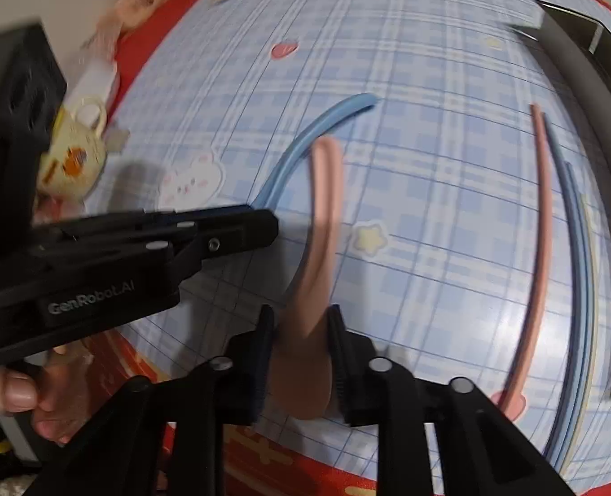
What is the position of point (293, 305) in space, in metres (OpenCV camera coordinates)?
(-0.006, 0.029, 0.137)

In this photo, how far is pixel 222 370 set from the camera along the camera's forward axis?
74 mm

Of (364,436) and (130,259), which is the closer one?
(130,259)

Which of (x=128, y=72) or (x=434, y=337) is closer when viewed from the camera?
(x=434, y=337)

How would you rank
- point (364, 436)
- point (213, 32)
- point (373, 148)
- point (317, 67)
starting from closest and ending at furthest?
point (364, 436) < point (373, 148) < point (317, 67) < point (213, 32)

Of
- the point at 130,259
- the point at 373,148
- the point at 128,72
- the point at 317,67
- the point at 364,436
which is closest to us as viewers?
the point at 130,259

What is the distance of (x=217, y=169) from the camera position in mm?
180

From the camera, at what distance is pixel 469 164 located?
0.414 feet

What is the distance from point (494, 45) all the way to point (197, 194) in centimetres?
25.7

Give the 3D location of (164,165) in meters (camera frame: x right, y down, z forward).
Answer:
(-0.117, -0.069, 0.202)

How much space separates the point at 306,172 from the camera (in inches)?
6.17

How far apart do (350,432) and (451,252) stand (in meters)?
0.10

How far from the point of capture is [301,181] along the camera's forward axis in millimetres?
156

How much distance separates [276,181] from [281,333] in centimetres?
8.4

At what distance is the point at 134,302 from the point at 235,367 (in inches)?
1.42

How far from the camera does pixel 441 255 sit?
0.406ft

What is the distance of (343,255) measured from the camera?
14.0 cm

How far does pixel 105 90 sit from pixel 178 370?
35.2cm

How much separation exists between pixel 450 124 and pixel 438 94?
0.94 inches

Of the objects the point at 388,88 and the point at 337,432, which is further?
the point at 388,88

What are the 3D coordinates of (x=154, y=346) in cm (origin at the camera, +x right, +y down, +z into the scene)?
(-10.8, 7.2, 16.9)

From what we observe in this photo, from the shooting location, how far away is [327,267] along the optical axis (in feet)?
0.45

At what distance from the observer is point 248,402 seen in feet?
0.22
